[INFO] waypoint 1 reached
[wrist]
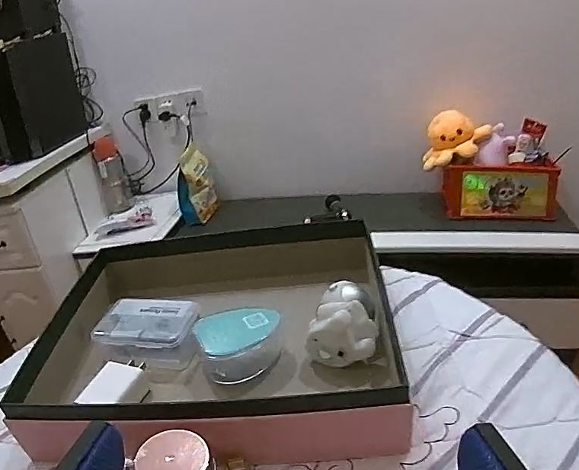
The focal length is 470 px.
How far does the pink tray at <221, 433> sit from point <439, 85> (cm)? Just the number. 129
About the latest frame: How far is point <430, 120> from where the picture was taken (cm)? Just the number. 136
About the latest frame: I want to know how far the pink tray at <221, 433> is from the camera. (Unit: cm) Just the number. 26
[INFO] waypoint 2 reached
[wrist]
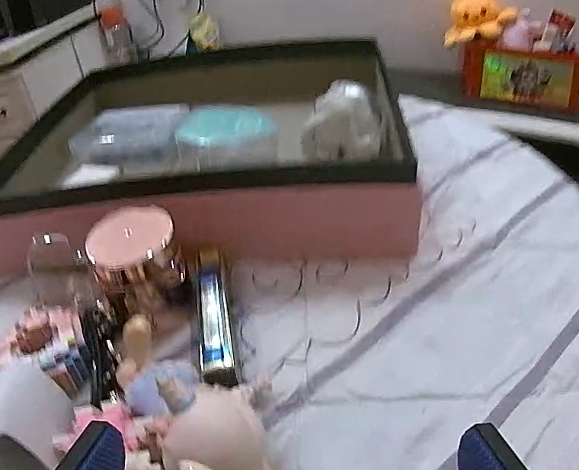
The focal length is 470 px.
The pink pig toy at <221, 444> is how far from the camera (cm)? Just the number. 14
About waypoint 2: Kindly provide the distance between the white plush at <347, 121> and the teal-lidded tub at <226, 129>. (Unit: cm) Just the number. 8
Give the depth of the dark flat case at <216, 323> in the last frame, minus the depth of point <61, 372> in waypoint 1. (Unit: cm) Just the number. -15
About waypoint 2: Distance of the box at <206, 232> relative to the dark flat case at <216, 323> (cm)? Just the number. 6
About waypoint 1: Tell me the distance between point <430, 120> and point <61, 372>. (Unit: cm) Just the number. 127
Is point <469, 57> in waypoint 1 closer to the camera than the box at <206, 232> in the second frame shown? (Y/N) N
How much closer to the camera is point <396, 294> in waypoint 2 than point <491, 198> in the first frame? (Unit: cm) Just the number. 98
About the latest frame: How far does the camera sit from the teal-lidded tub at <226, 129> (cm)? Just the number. 31
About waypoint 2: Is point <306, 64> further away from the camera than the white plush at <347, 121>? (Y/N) Y
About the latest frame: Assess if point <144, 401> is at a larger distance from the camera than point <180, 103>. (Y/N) N
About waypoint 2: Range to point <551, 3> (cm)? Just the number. 110
